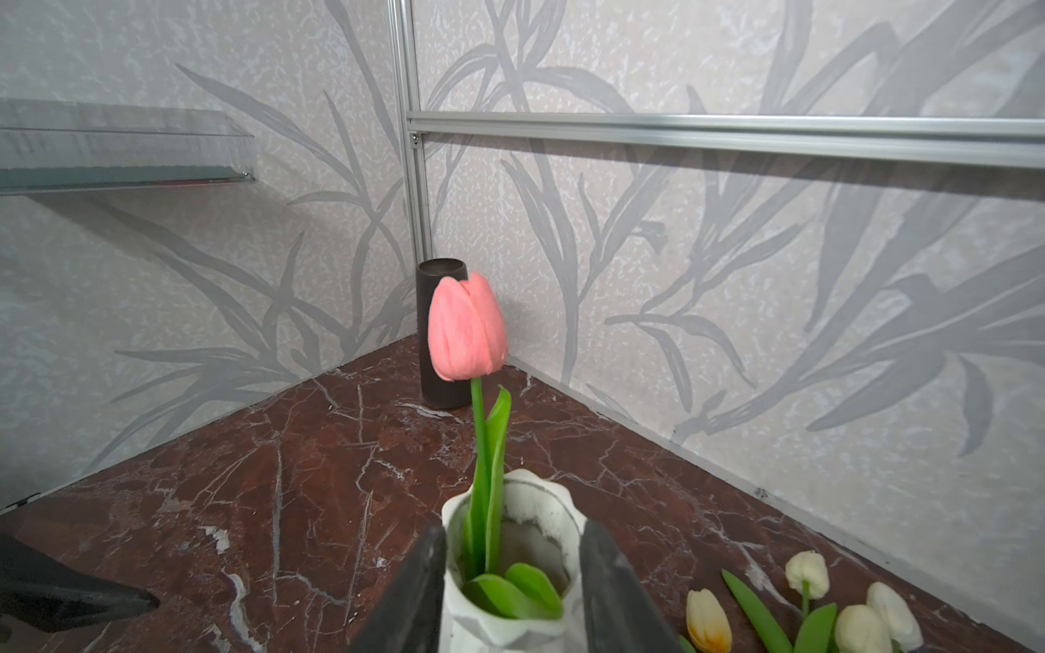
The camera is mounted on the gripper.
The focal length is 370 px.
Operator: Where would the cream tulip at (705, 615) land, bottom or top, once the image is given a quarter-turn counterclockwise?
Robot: top
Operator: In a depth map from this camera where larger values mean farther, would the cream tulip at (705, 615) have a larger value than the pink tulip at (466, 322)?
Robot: yes
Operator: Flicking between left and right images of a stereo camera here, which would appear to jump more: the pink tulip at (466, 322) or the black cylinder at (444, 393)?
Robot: the pink tulip
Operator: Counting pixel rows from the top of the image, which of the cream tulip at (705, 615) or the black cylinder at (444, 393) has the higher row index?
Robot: the cream tulip
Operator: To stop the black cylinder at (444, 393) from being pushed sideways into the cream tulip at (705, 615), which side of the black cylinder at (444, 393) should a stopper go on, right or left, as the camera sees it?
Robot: right
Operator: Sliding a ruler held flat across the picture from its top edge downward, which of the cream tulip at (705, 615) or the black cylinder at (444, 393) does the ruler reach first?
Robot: the black cylinder
